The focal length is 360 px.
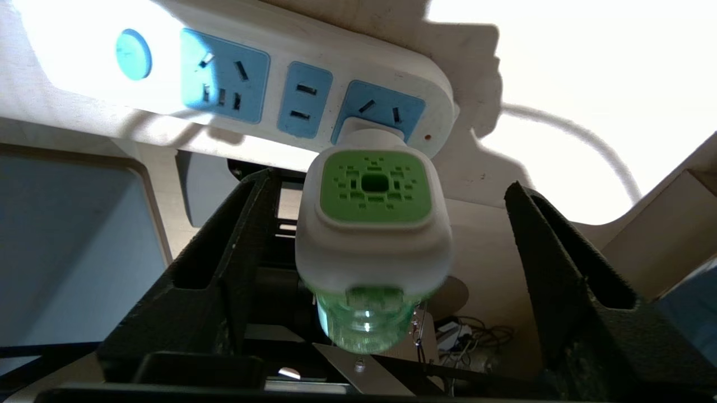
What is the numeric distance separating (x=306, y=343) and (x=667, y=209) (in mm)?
1448

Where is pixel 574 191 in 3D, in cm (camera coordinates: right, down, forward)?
(13.4, -0.6, 22.7)

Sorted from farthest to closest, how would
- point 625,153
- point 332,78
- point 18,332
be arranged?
point 18,332, point 625,153, point 332,78

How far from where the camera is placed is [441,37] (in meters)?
0.170

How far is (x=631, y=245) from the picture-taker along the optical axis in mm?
1373

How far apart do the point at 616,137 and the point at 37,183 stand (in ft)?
4.418

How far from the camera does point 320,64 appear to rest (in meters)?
0.159

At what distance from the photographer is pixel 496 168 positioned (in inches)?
8.54

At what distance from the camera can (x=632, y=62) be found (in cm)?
17.5

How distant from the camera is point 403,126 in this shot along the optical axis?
174mm

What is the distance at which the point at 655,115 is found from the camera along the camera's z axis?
193mm

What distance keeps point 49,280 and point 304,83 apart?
40.26 inches

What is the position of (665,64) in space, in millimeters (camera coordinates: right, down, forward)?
(148, -67, 176)

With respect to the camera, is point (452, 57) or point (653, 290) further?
point (653, 290)

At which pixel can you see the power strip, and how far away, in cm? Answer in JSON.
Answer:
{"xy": [252, 84], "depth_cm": 16.7}

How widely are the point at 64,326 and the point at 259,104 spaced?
106.0 centimetres

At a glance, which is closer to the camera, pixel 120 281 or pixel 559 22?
pixel 559 22

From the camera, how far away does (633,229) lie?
1375 millimetres
